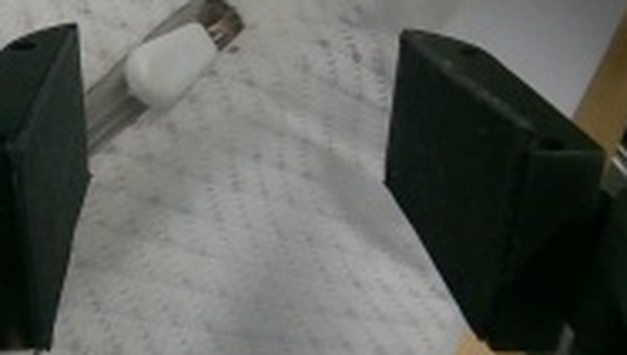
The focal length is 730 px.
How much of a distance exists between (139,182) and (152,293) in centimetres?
1.9

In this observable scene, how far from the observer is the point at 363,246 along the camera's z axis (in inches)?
6.00

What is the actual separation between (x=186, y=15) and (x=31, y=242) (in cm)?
7.6

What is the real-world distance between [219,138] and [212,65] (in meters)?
0.014

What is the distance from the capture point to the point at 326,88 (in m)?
0.148

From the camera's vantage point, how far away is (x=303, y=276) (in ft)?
0.470

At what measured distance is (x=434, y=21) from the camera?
0.145 metres

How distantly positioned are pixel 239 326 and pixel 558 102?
4.36 inches

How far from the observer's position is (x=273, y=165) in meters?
0.142

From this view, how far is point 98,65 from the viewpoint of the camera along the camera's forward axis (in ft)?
0.409

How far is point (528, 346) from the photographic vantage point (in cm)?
9.3

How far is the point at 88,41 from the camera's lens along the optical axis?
125mm

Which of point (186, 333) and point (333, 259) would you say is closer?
point (186, 333)

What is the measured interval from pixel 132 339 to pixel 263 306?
1.04 inches

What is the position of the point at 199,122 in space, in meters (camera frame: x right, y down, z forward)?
(-0.021, -0.010, 0.134)

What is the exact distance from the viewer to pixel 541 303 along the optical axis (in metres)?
0.090

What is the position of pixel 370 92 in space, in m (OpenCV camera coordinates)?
(0.011, -0.017, 0.150)

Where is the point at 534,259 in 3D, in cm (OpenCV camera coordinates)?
(2.4, 0.9, 8.8)

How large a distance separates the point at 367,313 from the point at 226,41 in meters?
0.060
